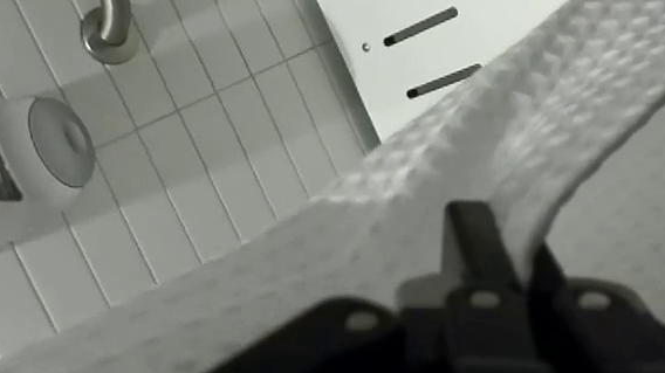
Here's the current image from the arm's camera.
Prompt: Am I right that point [94, 221] is closer to the camera than point [234, 74], or not? Answer yes or no.
Response: yes

Prompt: Am I right that point [425, 101] is closer to the camera than point [22, 60], or not? Answer yes or no.
Response: no

Prompt: Estimate the camera's range to point [179, 8].
Response: 126 centimeters

Prompt: Please report the distance between the lens and point [127, 269].
Response: 114 centimeters

